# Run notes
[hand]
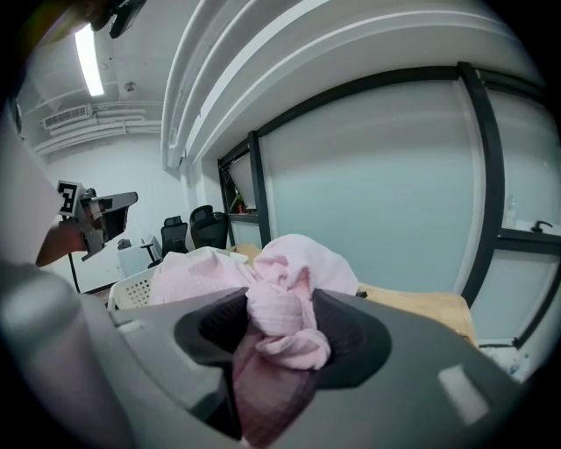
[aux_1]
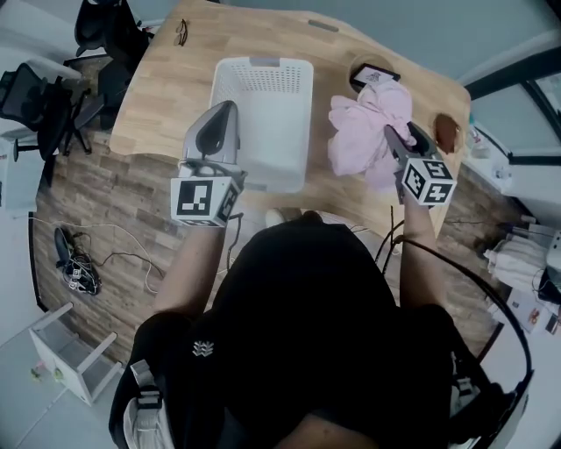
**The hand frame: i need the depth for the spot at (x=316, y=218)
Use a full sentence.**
The estimated depth of the spot at (x=316, y=218) from the camera is 103.7 cm.

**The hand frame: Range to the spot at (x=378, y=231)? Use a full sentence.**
The range from the camera to the spot at (x=378, y=231) is 72.4 cm.

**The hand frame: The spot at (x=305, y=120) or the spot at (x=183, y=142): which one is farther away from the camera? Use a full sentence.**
Ranking the spot at (x=305, y=120) and the spot at (x=183, y=142) by depth, the farther comes out as the spot at (x=183, y=142).

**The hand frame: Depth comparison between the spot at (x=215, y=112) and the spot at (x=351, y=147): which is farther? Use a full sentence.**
Between the spot at (x=215, y=112) and the spot at (x=351, y=147), the object deeper in the scene is the spot at (x=215, y=112).

